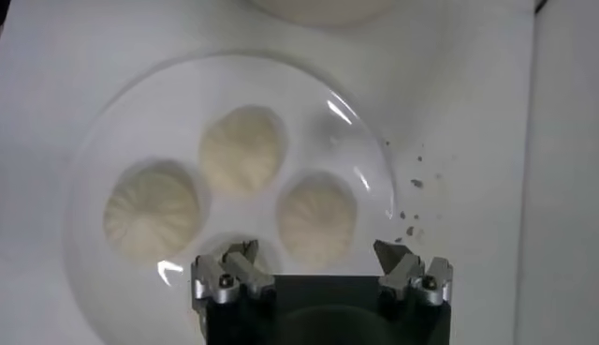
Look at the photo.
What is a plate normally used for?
A plate is normally used for serving and holding food.
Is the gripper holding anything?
No, nothing can be seen held between its open jaws.
How far does the camera sit from the surface at (x=483, y=314) (centimetres)? A rough figure will do. Number only.
36
Camera-to-white table at (x=468, y=95) range (centimetres)? A rough figure will do. Number only.
38
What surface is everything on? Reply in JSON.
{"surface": "table", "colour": "white"}
What's the distance between the surface at (x=483, y=314) and the white table at (x=468, y=95) (centimetres)? A rough figure will do. Number only.
26
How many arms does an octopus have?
An octopus has eight arms.
